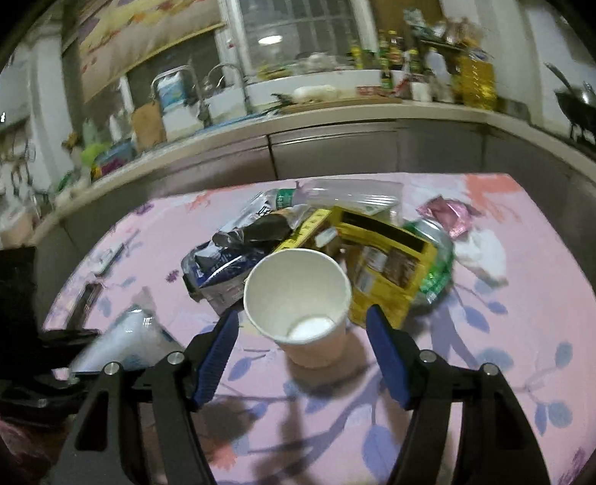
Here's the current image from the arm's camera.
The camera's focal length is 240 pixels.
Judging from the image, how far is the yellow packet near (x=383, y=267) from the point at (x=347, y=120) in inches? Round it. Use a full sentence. Measured point to point, the yellow packet near (x=383, y=267) and the point at (x=347, y=120) are 22 in apart.
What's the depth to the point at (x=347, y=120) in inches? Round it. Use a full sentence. The distance from the camera to the point at (x=347, y=120) is 23 in.
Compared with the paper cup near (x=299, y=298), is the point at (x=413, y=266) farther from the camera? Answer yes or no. no
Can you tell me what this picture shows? A gripper reaches towards a white paper cup in front of a pile of crumpled packaging and cans on a pink floral tablecloth, with a kitchen counter in the background.
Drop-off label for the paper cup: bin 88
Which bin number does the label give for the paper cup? The label says the paper cup goes in bin 88.
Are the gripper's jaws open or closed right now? The gripper is open, with its two fingers spread apart.
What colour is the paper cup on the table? The paper cup is white.
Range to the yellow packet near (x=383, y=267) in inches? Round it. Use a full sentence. The yellow packet near (x=383, y=267) appears at a camera distance of 6 in.
